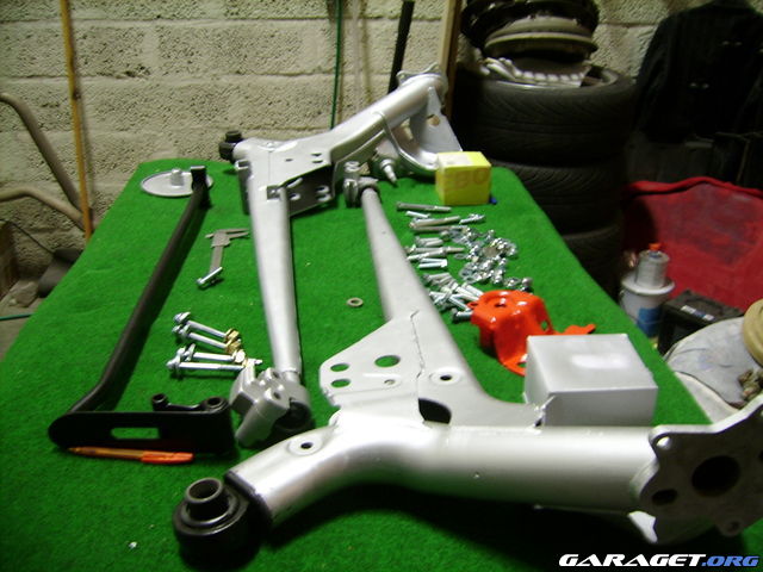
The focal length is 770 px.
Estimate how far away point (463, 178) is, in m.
1.655
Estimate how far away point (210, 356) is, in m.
1.087
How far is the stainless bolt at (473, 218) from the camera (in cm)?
152.1
